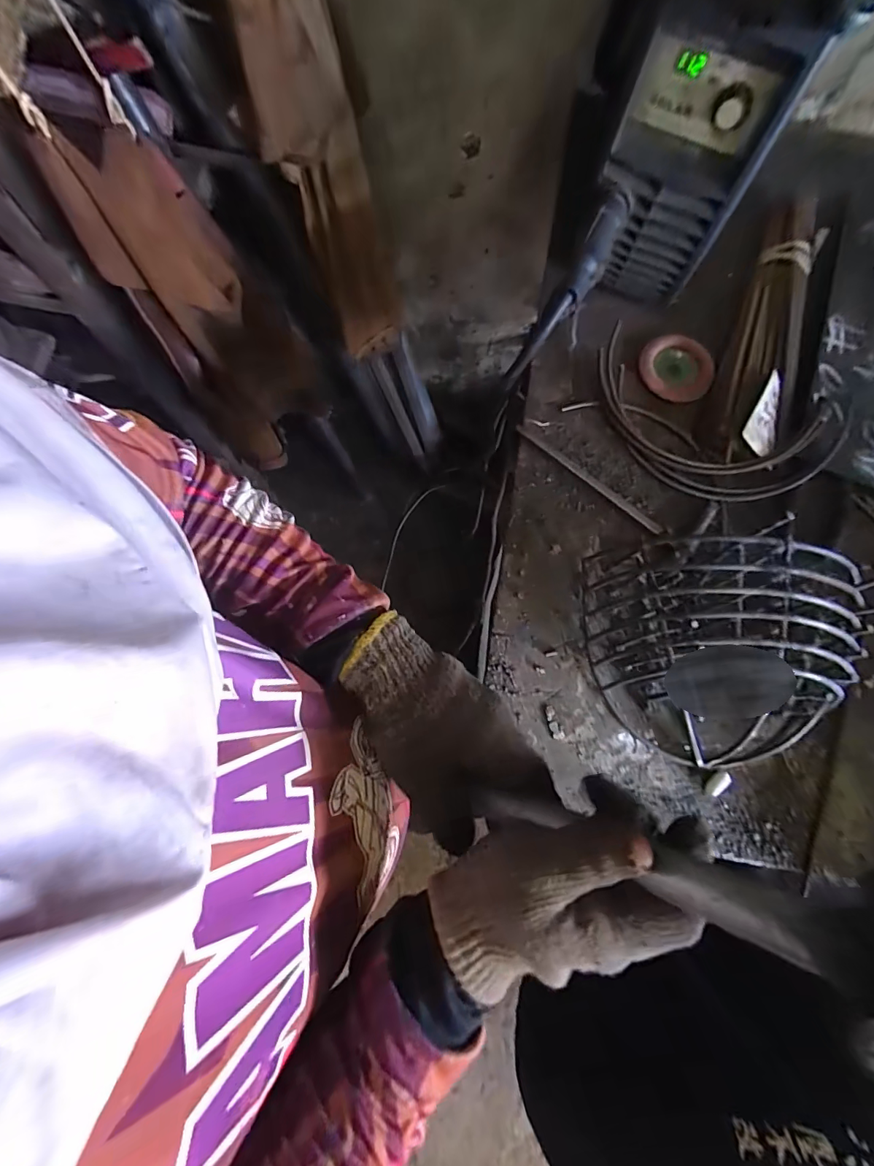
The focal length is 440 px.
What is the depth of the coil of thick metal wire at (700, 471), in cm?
47.2
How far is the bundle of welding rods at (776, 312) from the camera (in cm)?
48.8
